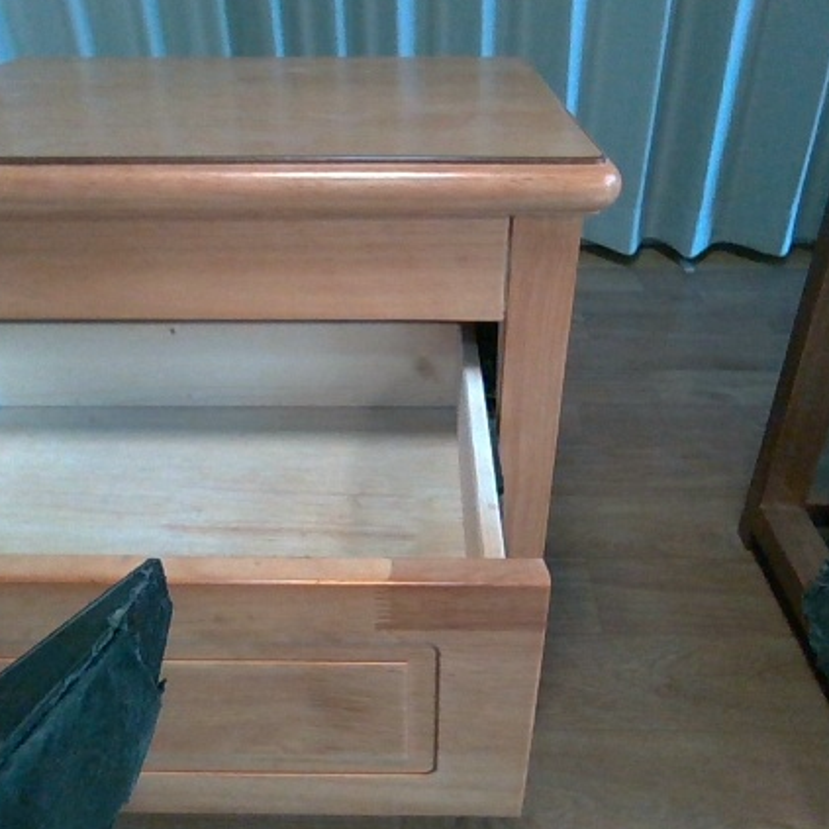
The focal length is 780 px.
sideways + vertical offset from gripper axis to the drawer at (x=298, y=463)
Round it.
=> 8 cm left / 22 cm down.
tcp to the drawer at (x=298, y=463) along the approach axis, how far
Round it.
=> 34 cm.
